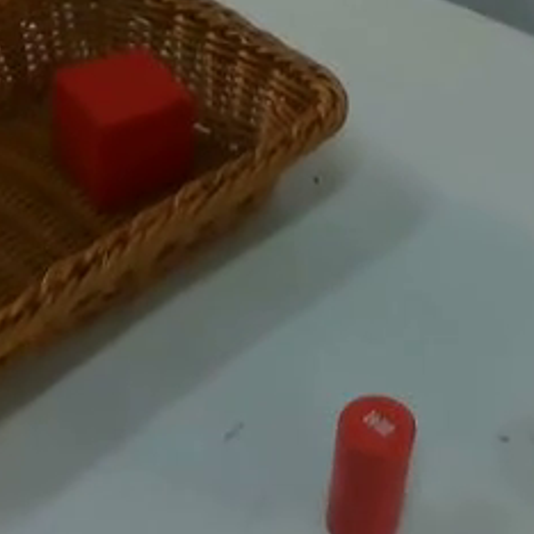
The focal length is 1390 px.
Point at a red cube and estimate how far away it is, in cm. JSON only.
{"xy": [119, 110], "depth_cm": 63.6}
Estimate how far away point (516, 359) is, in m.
0.625
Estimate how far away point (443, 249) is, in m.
0.678
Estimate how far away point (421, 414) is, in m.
0.597
